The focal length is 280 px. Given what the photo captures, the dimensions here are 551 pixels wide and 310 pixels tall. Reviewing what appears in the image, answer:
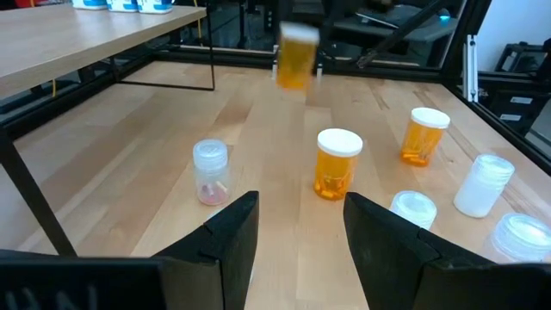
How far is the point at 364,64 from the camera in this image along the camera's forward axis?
2.220 ft

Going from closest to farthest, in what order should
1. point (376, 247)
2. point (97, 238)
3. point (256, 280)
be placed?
point (376, 247), point (256, 280), point (97, 238)

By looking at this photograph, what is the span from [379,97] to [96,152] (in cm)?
51.2

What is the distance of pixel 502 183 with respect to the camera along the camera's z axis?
0.876ft

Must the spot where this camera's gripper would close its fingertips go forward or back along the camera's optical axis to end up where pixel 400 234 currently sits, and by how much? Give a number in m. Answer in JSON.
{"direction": "back", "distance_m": 0.040}

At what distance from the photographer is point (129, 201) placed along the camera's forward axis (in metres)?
0.288

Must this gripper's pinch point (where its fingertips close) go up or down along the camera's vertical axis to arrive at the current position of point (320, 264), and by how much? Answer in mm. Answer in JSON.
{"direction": "down", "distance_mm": 72}

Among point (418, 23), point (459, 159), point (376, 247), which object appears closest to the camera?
point (376, 247)

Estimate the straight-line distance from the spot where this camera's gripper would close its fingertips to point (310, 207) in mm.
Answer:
190

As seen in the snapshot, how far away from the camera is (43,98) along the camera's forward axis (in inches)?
16.81

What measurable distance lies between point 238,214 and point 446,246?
0.055 m

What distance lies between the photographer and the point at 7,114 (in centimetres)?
37.8

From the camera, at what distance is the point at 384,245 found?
0.241 feet

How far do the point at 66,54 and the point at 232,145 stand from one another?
215 mm

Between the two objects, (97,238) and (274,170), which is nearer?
(97,238)

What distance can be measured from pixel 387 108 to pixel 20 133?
1.924 ft

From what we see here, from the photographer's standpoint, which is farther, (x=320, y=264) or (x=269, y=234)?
(x=269, y=234)

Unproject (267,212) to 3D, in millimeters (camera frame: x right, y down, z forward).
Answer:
(-11, 56, 286)

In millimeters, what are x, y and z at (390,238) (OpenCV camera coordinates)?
(28, 20, 70)

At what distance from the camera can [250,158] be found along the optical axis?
36.7 cm

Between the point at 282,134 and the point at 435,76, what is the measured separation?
0.486 m

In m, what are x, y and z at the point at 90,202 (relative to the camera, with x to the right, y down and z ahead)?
(-0.191, 0.046, 0.282)

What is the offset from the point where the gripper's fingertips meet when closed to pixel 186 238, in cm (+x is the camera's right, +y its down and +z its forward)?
(-3.3, 0.1, -4.1)

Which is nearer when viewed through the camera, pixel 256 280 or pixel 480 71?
pixel 256 280

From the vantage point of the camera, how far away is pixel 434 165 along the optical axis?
376 mm

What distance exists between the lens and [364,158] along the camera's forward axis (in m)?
0.382

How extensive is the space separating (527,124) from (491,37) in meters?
3.119
